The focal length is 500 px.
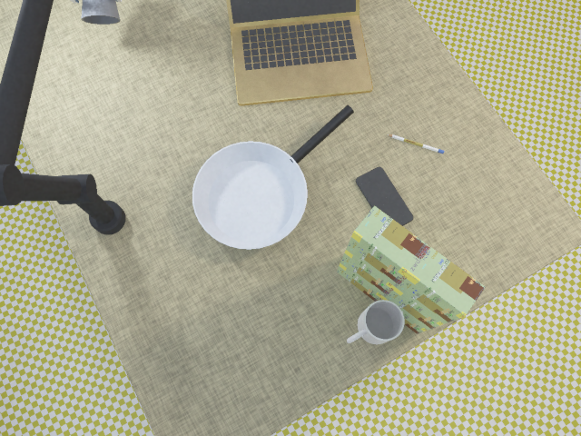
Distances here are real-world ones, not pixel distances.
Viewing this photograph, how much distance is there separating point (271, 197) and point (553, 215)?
606mm

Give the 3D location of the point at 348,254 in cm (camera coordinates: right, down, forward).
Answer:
(10.1, 6.5, 88.5)

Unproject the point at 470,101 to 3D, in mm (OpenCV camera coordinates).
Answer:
(418, -271, 1169)

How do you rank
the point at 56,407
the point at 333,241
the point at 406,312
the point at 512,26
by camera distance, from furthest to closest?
the point at 512,26
the point at 56,407
the point at 333,241
the point at 406,312

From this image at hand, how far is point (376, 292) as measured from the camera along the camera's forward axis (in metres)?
0.964

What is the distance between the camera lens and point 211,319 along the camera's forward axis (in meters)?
1.016

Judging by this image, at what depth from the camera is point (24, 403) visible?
1.704 m

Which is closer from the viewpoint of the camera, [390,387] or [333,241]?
[333,241]

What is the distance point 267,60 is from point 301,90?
0.114 m

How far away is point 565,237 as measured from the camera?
1069 mm

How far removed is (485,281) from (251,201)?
1.690 ft

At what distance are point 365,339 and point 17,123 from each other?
0.703 meters

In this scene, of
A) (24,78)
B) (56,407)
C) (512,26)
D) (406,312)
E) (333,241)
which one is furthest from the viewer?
(512,26)

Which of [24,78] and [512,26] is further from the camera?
[512,26]

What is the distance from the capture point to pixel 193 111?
1161 millimetres

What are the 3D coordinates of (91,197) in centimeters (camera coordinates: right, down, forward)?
(-35.6, -3.7, 90.2)

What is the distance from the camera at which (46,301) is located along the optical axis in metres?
1.810

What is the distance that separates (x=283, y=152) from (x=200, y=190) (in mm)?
195

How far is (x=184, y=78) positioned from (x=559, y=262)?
1.490m

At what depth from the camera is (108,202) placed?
105.6 centimetres

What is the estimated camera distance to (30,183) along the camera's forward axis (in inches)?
27.65

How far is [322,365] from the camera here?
98.8cm
